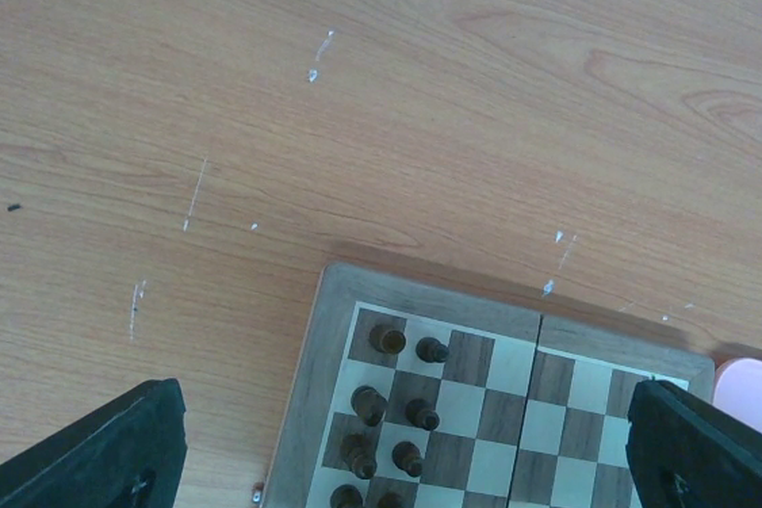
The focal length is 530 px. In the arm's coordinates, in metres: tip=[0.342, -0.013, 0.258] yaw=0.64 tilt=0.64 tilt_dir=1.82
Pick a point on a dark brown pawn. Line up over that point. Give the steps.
Dark brown pawn: at (356, 450)
Going straight down, the gripper lands at: (303, 337)
Gap right in the picture ≈ 0.030 m
Gap up in the picture ≈ -0.061 m
Picture right, in the arm's axes = (cos(yaw), sin(yaw)) = (cos(0.64), sin(0.64)) = (0.802, 0.597)
Picture up, in the arm's axes = (-sin(yaw), cos(yaw)) = (-0.597, 0.802)
Move = gap right × picture right + gap up × picture up = 0.030 × (0.802, 0.597) + (-0.061) × (-0.597, 0.802) = (0.060, -0.031) m
New position = tip + move = (0.342, -0.013) + (0.060, -0.031) = (0.402, -0.044) m
Length of the move = √(0.060² + (-0.031)²) = 0.068 m
Lined up before moving (within 0.02 m)? 0.068 ≥ 0.02, so no
